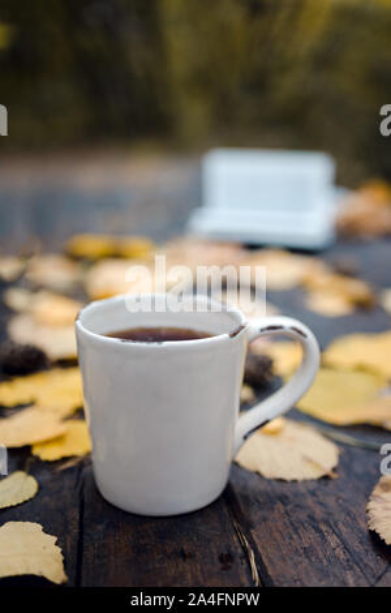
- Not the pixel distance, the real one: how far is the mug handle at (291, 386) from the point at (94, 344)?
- approx 4.4 in
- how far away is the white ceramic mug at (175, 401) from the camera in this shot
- It's roughly 17.2 in from the lens.
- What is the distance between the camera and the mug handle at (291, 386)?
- Estimated at 19.2 in.
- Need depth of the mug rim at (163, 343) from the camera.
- That's 16.9 in.
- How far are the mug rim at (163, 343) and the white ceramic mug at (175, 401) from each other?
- Around 1.1 in, point to point.
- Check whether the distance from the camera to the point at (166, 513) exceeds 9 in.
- Yes
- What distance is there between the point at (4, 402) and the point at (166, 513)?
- They're about 5.7 in apart.
